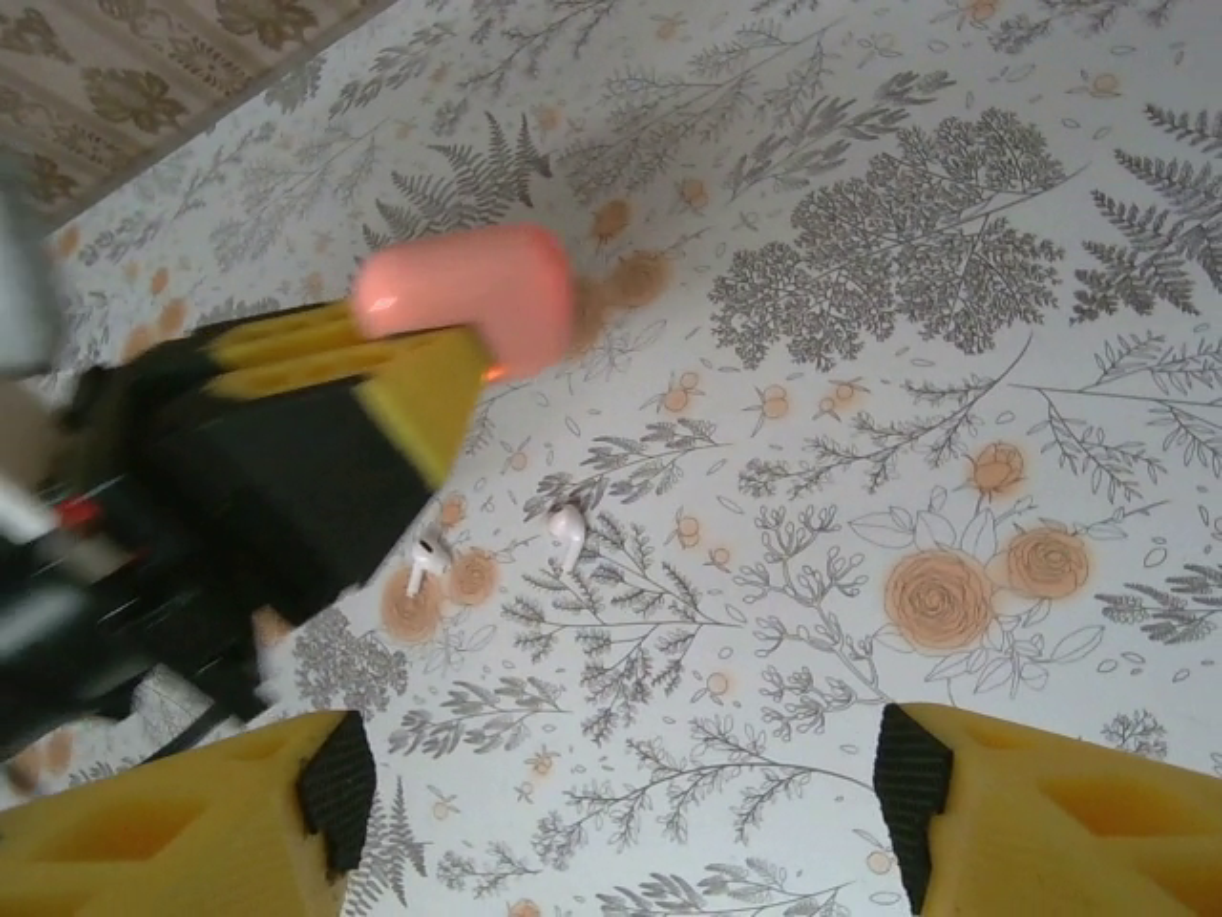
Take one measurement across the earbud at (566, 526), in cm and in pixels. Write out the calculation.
True size: about 2.4 cm
Edges: (561, 509), (577, 556)
Size in the image = sqrt((577 - 561)^2 + (556 - 509)^2) = 50 px
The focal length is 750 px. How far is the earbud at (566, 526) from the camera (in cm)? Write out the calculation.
Depth = focal length * true size / size in the image = 750 * 2.4 / 50 = 36.0 cm
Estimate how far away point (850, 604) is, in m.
0.304
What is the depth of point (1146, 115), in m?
0.289
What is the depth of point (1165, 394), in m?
0.270
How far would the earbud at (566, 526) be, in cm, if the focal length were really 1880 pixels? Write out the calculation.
Depth = focal length * true size / size in the image = 1880 * 2.4 / 50 = 90.2 cm
